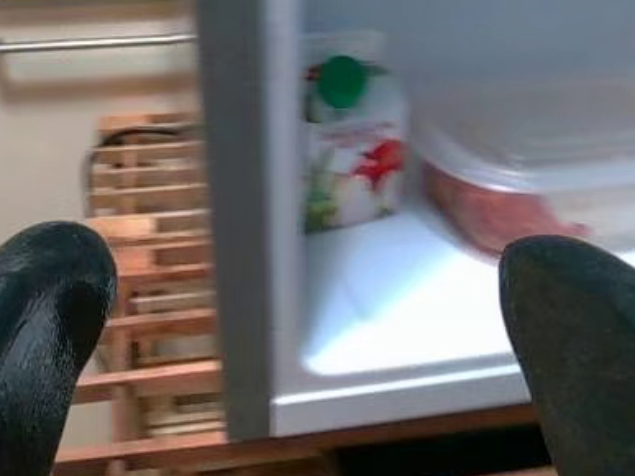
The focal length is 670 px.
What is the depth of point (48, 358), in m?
0.08
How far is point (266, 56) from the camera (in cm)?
21.9
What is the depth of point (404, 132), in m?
0.38
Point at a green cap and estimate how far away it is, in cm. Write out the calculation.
Position in the image: (343, 76)
Endpoints: (342, 56), (342, 109)
Apparent span = 109 - 56 = 53 px
True span ≈ 2.8 cm
Distance = focal length * true span / apparent span = 670 * 2.8 / 53 = 35.4 cm
